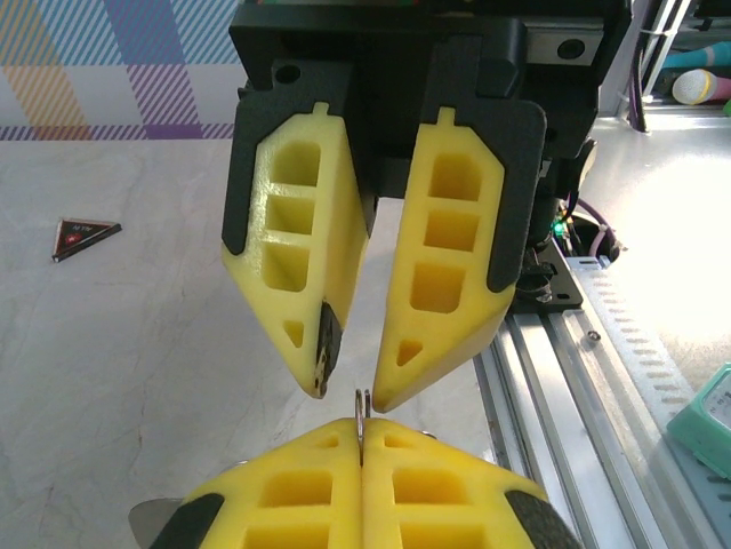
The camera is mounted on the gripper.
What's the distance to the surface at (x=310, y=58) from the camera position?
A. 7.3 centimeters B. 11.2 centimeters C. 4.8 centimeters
B.
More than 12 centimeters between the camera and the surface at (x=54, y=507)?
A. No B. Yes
B.
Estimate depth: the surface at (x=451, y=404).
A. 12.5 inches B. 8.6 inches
A.
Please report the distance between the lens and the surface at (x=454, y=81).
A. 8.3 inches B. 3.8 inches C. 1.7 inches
B.
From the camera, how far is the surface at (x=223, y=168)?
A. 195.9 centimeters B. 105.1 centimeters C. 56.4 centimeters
C.
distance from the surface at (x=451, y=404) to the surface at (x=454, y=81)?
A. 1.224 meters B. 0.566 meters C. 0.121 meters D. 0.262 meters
D.
